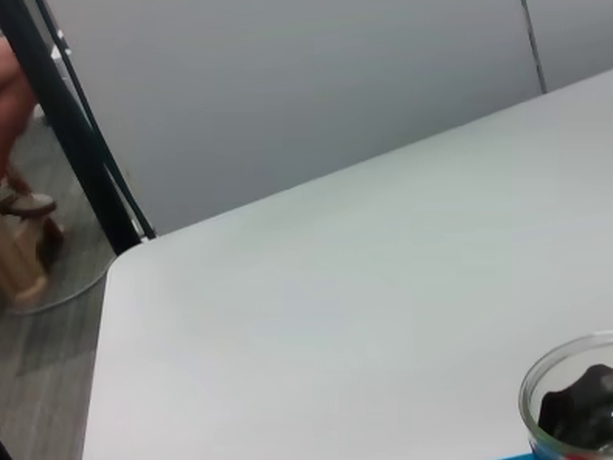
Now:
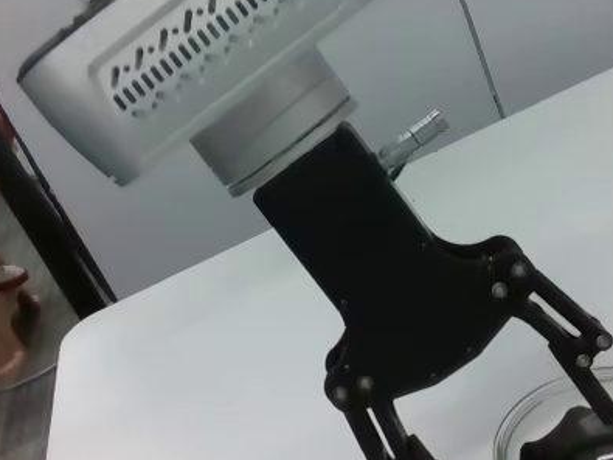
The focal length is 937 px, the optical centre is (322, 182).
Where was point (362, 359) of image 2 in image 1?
moved
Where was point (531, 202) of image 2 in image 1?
[566, 176]
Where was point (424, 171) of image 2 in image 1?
[464, 138]
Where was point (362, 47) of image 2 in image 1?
[414, 12]
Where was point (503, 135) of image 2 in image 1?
[544, 110]
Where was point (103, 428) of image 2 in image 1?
[147, 348]
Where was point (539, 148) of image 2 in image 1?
[578, 125]
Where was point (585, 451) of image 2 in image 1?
[602, 406]
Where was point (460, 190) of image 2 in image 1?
[498, 158]
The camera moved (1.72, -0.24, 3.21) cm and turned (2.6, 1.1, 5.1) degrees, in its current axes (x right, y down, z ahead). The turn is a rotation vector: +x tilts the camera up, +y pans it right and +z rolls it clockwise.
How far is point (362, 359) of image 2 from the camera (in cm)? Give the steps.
In image 1: it moved, so can't triangulate
Depth by eye ≈ 31.7 cm
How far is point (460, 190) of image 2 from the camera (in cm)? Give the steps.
In image 1: (498, 158)
Lens distortion: small
Corrected for the turn = (498, 158) rotated by (-2.6, -1.1, -5.1) degrees = (478, 186)
Shift in x = 478 - 460 = 18 px
Pixels from centre = 478 - 322 = 156 px
Depth = (focal length * move right - pixels from centre * move ahead) / shift = (937 * 1.72 - 156 * 3.21) / 18 = (1611.64 - 500.76) / 18 = 1110.88 / 18 = 61.7 cm
